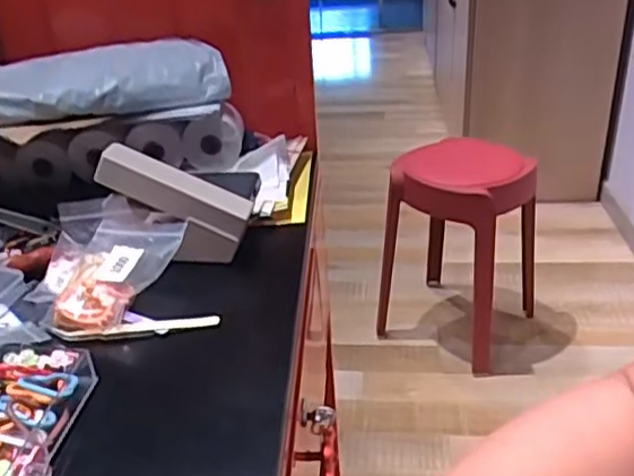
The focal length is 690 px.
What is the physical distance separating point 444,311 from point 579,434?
1.36 metres

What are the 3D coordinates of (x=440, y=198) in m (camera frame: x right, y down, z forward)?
(0.236, -0.076, 1.347)

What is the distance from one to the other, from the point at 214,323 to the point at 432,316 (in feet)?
3.98

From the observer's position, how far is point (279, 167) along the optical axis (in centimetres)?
66.3

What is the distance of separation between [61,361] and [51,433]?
0.07 metres

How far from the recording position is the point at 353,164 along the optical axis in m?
2.22

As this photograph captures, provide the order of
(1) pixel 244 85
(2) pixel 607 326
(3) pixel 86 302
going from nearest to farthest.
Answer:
(3) pixel 86 302, (1) pixel 244 85, (2) pixel 607 326

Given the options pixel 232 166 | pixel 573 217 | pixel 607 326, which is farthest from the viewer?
pixel 573 217

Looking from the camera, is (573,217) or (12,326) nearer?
(12,326)

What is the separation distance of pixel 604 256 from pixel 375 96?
1116mm

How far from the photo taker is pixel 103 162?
0.55 metres

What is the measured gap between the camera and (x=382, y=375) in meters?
1.50

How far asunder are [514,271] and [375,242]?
397 millimetres

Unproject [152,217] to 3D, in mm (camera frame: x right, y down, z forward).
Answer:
(-135, -17, 563)

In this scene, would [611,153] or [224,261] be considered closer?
[224,261]

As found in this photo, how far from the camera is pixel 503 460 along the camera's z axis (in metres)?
0.29

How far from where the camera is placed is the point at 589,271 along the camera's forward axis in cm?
173.1

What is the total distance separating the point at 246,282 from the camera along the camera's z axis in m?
0.58

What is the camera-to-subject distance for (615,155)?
180.1 centimetres

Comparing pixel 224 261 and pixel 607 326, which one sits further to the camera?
pixel 607 326

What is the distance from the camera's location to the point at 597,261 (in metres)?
1.76

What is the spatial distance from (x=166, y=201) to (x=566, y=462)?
365 millimetres

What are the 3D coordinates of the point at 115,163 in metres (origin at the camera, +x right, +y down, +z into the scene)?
(-0.160, -0.059, 0.545)
